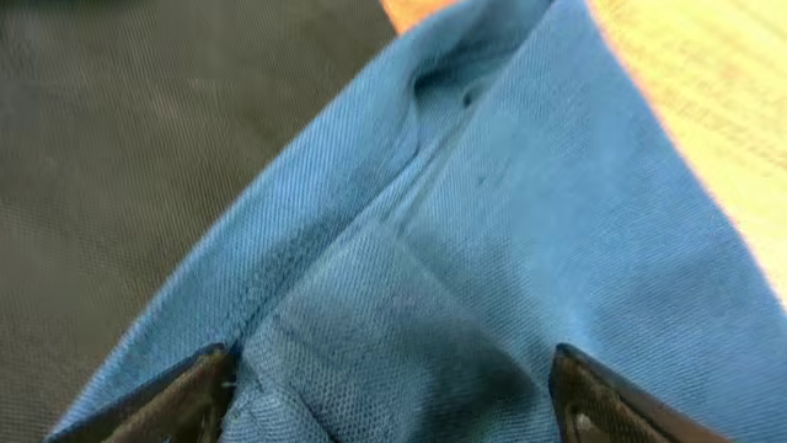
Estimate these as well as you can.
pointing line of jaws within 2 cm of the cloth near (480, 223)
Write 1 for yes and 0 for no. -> 0
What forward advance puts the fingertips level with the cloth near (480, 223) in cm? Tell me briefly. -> Around 3.8 cm to go.
